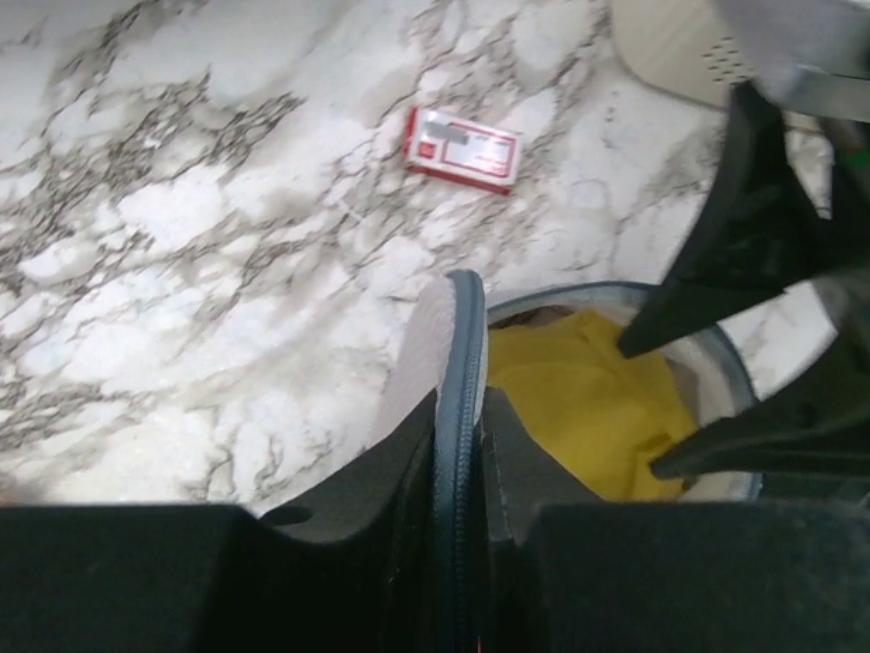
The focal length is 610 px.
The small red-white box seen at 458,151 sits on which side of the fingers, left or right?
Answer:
left
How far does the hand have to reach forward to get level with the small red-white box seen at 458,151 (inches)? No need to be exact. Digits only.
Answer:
10
